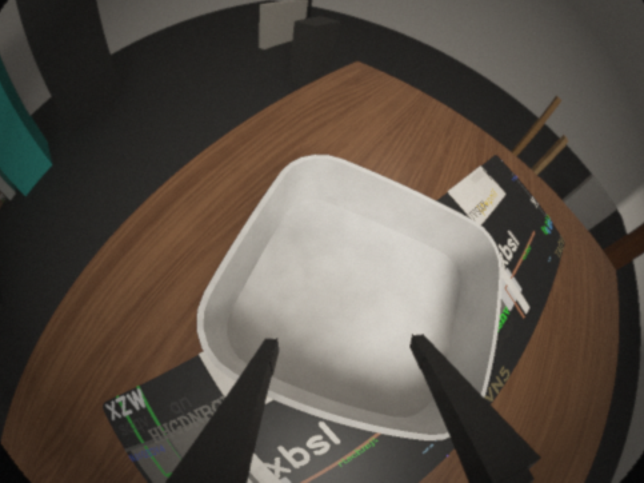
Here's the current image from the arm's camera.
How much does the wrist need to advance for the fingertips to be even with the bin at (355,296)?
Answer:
About 9.8 cm
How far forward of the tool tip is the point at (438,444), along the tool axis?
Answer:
About 0.8 cm
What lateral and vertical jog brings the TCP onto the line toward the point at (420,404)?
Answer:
Right: 7.7 cm and down: 11.2 cm
